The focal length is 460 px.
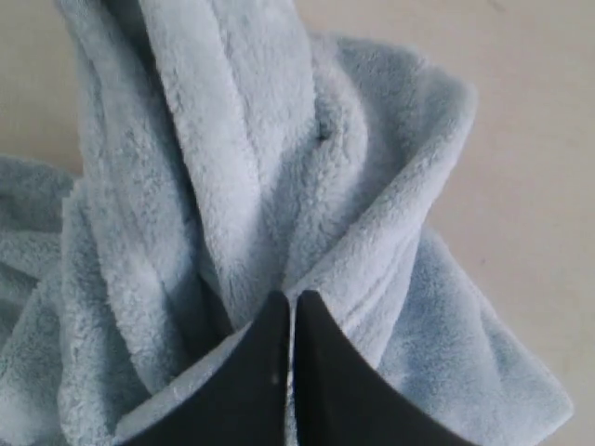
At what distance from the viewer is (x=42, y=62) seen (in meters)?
0.253

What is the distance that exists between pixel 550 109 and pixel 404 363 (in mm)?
144

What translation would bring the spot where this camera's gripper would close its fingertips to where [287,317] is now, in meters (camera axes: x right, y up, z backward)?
(-0.001, 0.007, 0.019)

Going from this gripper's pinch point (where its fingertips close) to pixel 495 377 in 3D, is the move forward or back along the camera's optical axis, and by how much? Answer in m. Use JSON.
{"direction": "forward", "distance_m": 0.080}

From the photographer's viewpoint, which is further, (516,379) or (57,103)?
(57,103)

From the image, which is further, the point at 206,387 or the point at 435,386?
the point at 435,386

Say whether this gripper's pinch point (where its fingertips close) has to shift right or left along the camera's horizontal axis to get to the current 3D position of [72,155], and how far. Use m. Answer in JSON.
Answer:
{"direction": "left", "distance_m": 0.117}

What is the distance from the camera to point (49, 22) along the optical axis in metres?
0.256

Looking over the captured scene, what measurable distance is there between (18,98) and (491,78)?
0.250 metres

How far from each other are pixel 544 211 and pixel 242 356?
0.192 meters

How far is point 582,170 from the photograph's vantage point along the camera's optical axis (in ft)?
0.737

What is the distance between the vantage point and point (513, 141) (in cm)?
22.9

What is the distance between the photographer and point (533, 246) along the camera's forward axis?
0.222 metres

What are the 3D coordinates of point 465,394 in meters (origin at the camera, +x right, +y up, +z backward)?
(0.072, -0.082, -0.197)

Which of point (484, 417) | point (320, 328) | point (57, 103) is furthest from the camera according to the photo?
point (57, 103)

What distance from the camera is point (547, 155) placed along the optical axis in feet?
0.745

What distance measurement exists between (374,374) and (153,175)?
10.6 cm

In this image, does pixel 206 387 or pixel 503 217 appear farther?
pixel 503 217

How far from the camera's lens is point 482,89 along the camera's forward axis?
0.766 ft

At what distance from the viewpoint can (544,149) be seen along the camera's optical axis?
0.746 ft

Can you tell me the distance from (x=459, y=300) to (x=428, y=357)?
2.8cm

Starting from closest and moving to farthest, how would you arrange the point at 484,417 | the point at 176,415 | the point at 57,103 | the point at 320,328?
the point at 176,415
the point at 320,328
the point at 484,417
the point at 57,103

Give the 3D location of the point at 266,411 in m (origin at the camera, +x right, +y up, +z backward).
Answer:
(-0.004, -0.030, -0.067)

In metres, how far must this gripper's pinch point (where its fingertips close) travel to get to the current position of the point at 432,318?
0.104

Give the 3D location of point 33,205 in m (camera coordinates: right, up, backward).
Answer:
(-0.129, -0.001, -0.227)

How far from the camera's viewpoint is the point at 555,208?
0.733 ft

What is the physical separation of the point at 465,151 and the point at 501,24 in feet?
0.230
